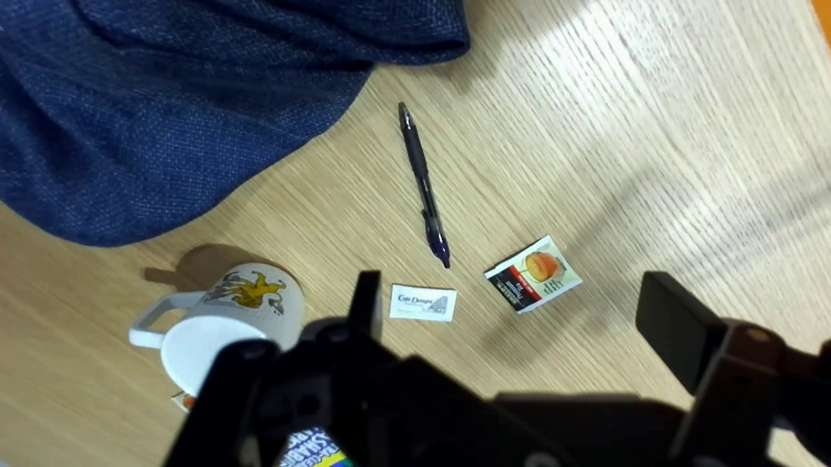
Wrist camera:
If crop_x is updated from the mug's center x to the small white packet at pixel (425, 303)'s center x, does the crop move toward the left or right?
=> right
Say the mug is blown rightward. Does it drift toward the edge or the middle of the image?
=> the middle
